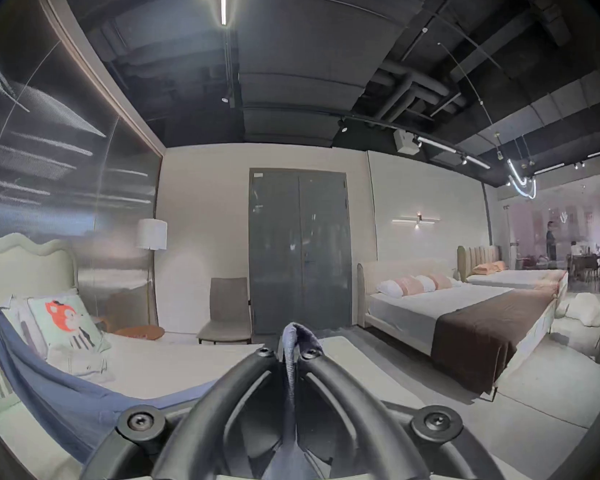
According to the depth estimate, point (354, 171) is three hundred nine centimetres from the camera.
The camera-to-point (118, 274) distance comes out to one hundred fifty-seven centimetres.
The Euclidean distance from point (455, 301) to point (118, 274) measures three hundred fifty-three centimetres.
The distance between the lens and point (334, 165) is three hundred three centimetres.
